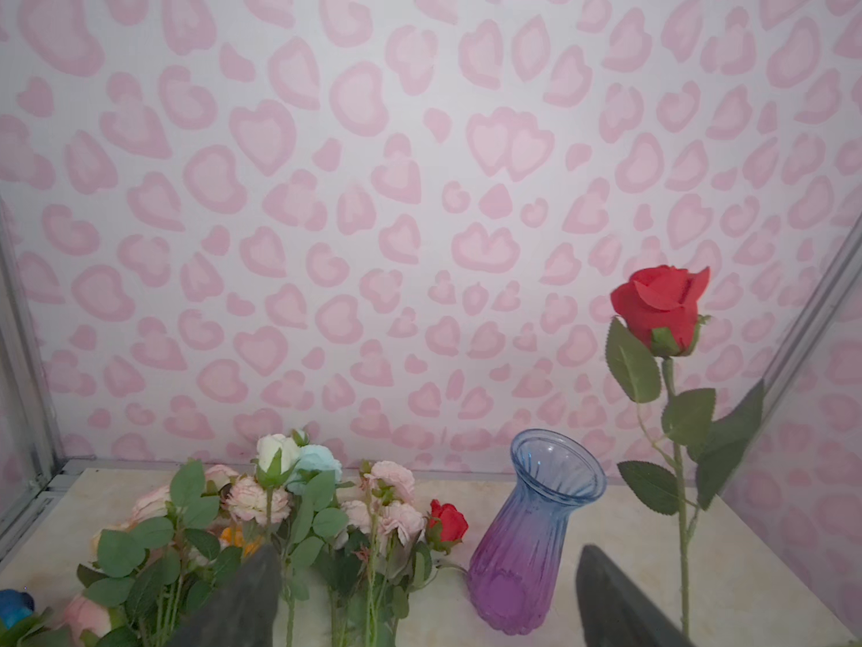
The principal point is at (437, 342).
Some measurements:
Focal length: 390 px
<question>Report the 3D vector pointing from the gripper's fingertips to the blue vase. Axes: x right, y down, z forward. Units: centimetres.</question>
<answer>(15.7, 8.7, 35.0)</answer>
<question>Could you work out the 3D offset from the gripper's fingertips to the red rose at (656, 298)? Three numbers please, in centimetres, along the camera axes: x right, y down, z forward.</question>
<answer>(14.6, -7.8, 14.8)</answer>
